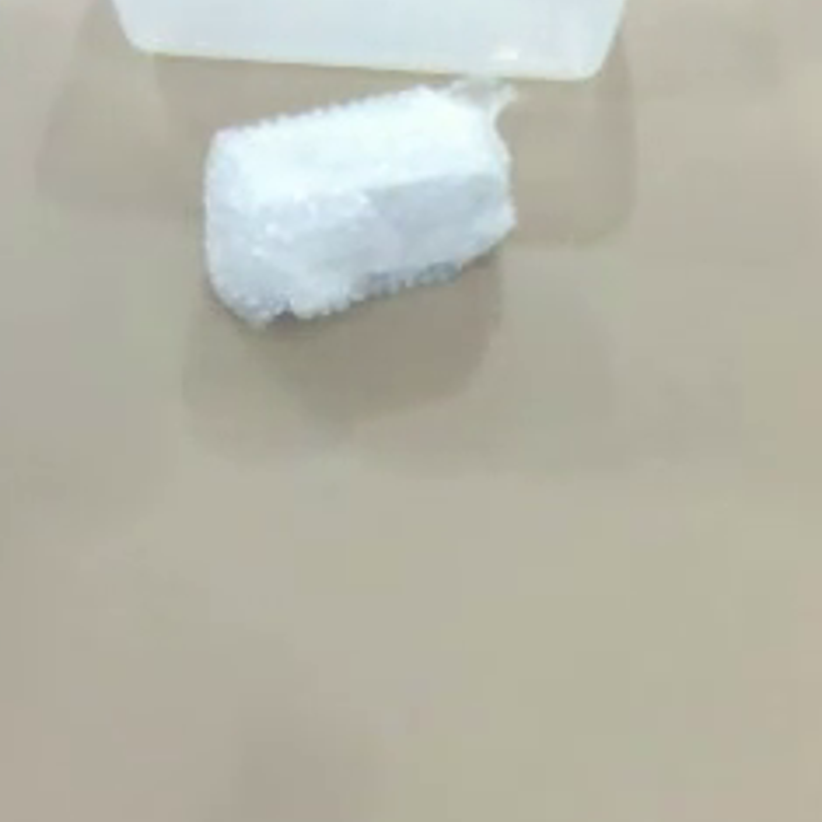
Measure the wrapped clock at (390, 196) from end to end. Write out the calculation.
Physical span ≈ 15.4 cm
Endpoints: (202, 238), (510, 170)
Span in pixels = sqrt((510 - 202)^2 + (238 - 170)^2) = 315 px
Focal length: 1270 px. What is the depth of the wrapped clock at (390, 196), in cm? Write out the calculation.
Distance from the camera = focal length * physical span / span in pixels = 1270 * 15.4 / 315 = 62.1 cm
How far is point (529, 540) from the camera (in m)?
0.57
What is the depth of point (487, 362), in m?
0.62
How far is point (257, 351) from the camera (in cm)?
63.1
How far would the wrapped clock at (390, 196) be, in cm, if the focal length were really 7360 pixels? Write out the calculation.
Distance from the camera = focal length * physical span / span in pixels = 7360 * 15.4 / 315 = 359.8 cm
